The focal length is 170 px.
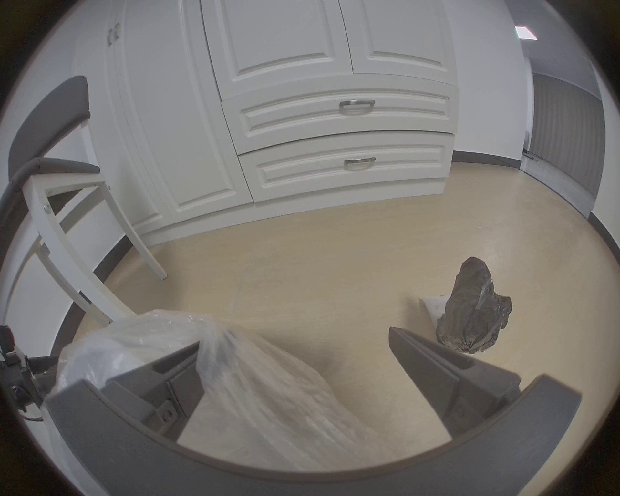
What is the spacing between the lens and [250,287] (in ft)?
1.320

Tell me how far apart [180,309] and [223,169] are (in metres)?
0.467

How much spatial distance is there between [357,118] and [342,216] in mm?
326

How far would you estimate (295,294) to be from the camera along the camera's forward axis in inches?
14.45

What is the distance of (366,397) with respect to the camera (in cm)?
19.2

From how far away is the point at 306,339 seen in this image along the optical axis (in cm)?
28.5

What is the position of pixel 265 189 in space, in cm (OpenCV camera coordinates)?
(-16.0, -21.1, 57.5)

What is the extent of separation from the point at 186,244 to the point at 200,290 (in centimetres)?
34.6

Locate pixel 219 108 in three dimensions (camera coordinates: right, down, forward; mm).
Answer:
(-277, -428, 377)

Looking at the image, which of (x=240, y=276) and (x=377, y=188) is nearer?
(x=240, y=276)

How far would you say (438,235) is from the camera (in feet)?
1.395

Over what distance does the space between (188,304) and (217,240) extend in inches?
11.40

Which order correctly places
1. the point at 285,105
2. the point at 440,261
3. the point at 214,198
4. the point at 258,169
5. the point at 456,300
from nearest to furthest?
1. the point at 456,300
2. the point at 440,261
3. the point at 285,105
4. the point at 258,169
5. the point at 214,198

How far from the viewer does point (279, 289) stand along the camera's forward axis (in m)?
0.385

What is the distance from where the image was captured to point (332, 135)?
0.462 m

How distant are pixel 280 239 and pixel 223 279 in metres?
0.213

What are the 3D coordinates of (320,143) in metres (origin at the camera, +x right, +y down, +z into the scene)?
(0.033, -0.332, 0.478)

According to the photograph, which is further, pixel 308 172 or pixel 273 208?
pixel 273 208

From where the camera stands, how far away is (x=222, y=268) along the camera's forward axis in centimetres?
47.8

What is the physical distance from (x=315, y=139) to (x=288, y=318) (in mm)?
506

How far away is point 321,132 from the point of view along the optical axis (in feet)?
1.482

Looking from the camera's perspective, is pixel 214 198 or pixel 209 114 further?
pixel 214 198

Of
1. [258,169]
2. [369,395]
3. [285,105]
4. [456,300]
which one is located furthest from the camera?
[258,169]
